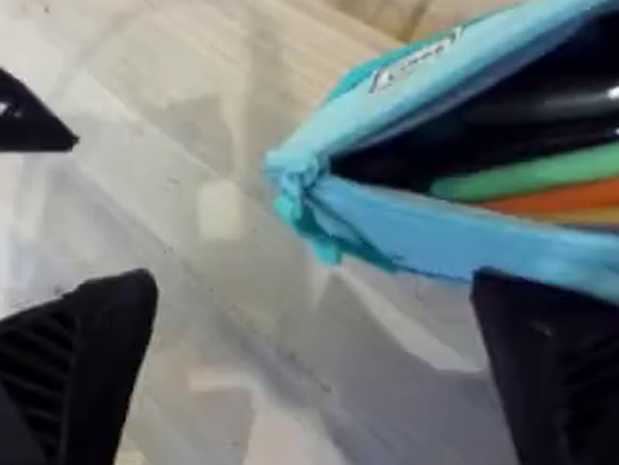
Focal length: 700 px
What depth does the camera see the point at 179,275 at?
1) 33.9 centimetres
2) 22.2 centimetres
1
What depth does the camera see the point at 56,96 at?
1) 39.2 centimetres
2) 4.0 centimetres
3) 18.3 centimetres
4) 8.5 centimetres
1
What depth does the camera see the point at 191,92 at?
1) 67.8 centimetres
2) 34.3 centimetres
2
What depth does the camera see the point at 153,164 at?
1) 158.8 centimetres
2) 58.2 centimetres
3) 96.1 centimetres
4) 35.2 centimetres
4
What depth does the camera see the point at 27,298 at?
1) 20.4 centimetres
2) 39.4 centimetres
2
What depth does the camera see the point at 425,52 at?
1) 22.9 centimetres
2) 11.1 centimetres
1
